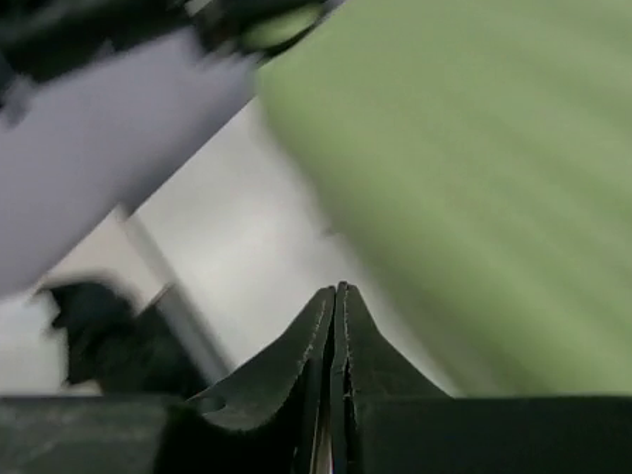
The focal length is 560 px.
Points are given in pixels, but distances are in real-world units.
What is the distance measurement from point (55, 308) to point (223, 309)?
0.601ft

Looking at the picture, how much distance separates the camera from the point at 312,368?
3.54 inches

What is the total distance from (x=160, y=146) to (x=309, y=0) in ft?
1.372

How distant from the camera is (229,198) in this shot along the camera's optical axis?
639 millimetres

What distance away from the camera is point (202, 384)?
1.603 feet

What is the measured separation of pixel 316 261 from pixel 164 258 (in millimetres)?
198

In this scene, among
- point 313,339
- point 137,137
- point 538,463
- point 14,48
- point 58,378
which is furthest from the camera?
point 137,137

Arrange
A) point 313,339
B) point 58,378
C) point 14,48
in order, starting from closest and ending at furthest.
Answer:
point 313,339 < point 14,48 < point 58,378

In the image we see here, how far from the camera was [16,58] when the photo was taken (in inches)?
11.85

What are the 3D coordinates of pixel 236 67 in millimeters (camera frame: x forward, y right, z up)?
(693, -98, 211)

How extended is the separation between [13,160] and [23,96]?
0.357 m

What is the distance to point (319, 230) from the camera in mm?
552

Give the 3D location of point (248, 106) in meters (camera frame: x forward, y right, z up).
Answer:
(0.716, -0.085, 0.167)

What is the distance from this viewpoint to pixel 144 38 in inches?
13.07

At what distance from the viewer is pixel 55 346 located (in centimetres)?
40.7

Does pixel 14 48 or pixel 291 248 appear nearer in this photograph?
pixel 14 48

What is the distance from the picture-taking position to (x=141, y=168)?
2.324 ft

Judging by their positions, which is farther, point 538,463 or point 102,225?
point 102,225

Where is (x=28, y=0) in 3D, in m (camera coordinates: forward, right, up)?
(0.298, -0.151, 0.124)

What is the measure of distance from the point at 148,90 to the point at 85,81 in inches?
2.72

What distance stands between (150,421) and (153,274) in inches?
24.34

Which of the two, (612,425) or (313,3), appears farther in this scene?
(313,3)

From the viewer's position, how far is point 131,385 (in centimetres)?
44.7
